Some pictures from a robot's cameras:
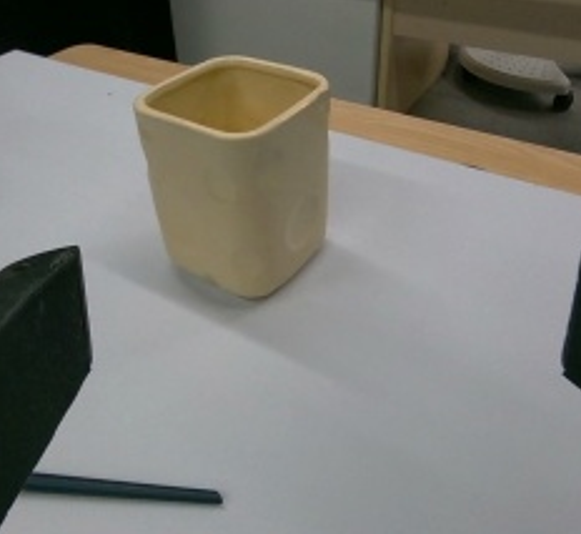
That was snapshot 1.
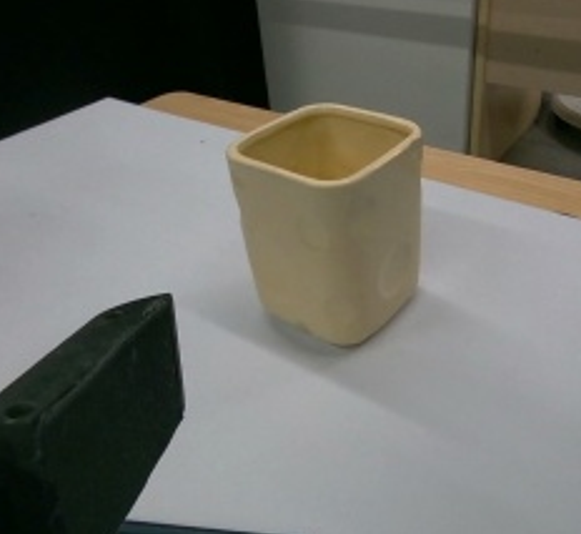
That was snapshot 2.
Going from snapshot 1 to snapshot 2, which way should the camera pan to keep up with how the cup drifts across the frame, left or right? Right.
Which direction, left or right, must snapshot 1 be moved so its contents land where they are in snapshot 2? Right.
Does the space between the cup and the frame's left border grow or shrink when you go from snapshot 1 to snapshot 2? Grow.
